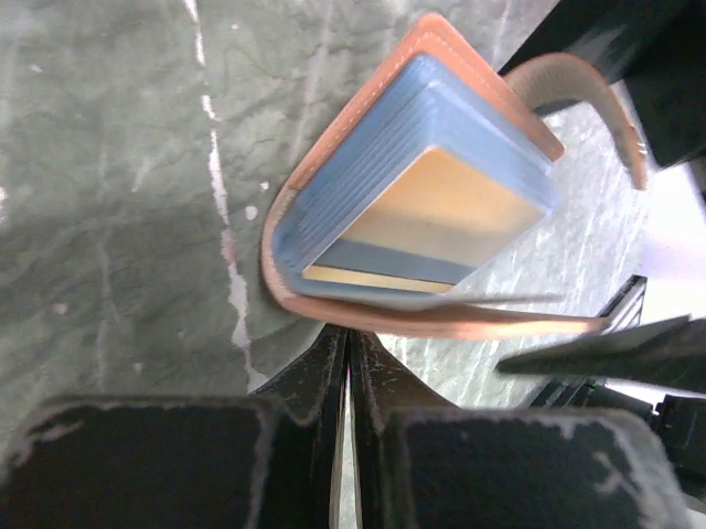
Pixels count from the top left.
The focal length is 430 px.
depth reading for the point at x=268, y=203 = 132mm.
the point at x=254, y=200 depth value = 128mm.
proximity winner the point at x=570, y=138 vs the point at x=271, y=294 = The point at x=271, y=294.
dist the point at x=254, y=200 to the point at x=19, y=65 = 60mm.
